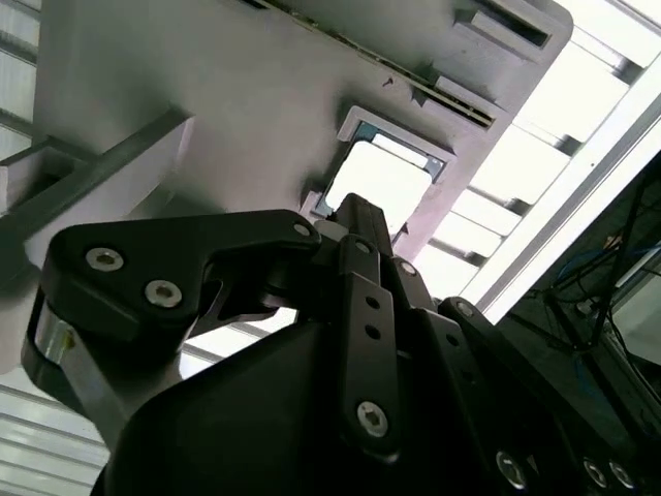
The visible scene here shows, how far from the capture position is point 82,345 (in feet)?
0.235

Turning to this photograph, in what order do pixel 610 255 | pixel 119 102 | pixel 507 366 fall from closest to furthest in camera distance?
pixel 507 366, pixel 119 102, pixel 610 255

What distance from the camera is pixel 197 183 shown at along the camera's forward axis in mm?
223

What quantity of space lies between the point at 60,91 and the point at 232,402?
20.7cm

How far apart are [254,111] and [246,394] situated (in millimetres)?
163

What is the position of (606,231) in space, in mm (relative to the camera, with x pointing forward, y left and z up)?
(1146, -785, 36)

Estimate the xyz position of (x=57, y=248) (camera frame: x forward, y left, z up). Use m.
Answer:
(0.073, 0.049, -0.001)

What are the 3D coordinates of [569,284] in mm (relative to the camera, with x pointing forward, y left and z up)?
(1083, -641, -107)

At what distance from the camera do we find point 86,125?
8.24 inches

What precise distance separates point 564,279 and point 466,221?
42.90 inches

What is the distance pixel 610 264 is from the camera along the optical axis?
109.5cm

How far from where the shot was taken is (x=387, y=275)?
0.130 meters

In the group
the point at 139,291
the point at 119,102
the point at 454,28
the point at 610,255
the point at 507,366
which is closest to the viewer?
the point at 139,291

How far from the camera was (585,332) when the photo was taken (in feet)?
3.231

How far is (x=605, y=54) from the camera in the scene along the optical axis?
18.6 cm

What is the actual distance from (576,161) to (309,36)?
15.1 cm

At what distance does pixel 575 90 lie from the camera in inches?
7.67

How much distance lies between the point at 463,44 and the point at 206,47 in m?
0.117

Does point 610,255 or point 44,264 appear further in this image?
point 610,255

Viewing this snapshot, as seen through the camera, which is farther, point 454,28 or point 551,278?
point 551,278

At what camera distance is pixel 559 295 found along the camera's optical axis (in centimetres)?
115.4

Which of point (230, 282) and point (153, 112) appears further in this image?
point (153, 112)

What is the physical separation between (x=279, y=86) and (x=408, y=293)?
127 mm
